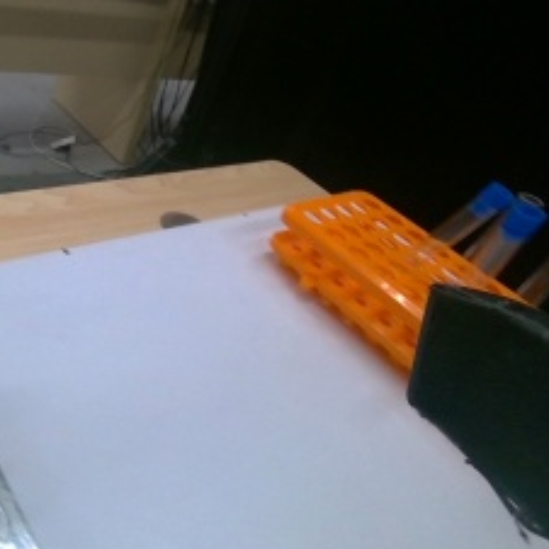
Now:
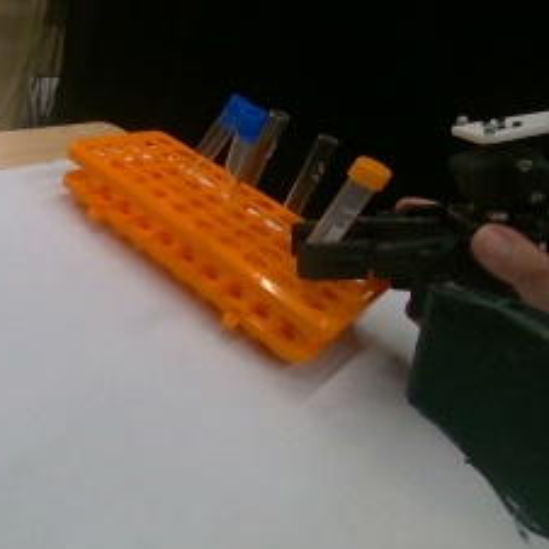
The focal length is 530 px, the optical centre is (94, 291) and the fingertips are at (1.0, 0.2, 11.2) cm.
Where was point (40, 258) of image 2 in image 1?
[259, 330]
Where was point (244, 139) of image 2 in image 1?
[512, 238]
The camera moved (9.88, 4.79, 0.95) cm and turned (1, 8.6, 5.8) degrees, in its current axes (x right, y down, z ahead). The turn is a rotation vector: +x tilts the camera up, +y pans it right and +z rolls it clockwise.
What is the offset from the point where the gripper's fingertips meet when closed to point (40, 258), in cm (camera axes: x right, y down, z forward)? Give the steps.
Same point in image 1: (259, 330)
Lens distortion: small
Without the rotation = (259, 330) rotated by (-1, -8.6, -5.8) degrees = (179, 325)
Disparity in x = 179 − 40 = 139 px
Pixels from centre = 179 − 94 = 85 px
Depth = (focal length × move right − pixels from centre × move ahead) ÷ disparity = (530 × 9.88 − 85 × 0.95) ÷ 139 = (5236.4 − 80.75) ÷ 139 = 5155.65 ÷ 139 = 37.1 cm
Right of the camera = (x − centre x) × depth ÷ focal length = (40 − 94) × 37.1 ÷ 530 = -3.8 cm
Down from the camera = (y − centre y) × depth ÷ focal length = (258 − 291) × 37.1 ÷ 530 = -2.3 cm
Offset = (right, down, depth) − fingertips = (-3.8, -2.3, 37.1) − (1.0, 0.2, 11.2) = (-4.8, -2.5, 25.9) cm
If I closed now, would that point be between the fingertips? no
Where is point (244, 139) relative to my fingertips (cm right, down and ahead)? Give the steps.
Same point in image 1: (512, 238)
Lens distortion: small
Without the rotation = (512, 238) rotated by (-1, -8.6, -5.8) degrees = (389, 218)
Disparity in x = 389 − 244 = 145 px
Pixels from centre = 389 − 94 = 295 px
Depth = (focal length × move right − pixels from centre × move ahead) ÷ disparity = (530 × 9.88 − 295 × 0.95) ÷ 145 = (5236.4 − 280.25) ÷ 145 = 4956.15 ÷ 145 = 34.2 cm
Right of the camera = (x − centre x) × depth ÷ focal length = (244 − 94) × 34.2 ÷ 530 = 9.7 cm
Down from the camera = (y − centre y) × depth ÷ focal length = (139 − 291) × 34.2 ÷ 530 = -9.8 cm
Offset = (right, down, depth) − fingertips = (9.7, -9.8, 34.2) − (1.0, 0.2, 11.2) = (8.7, -10.0, 23.0) cm
If I closed now, would that point be between the fingertips? no
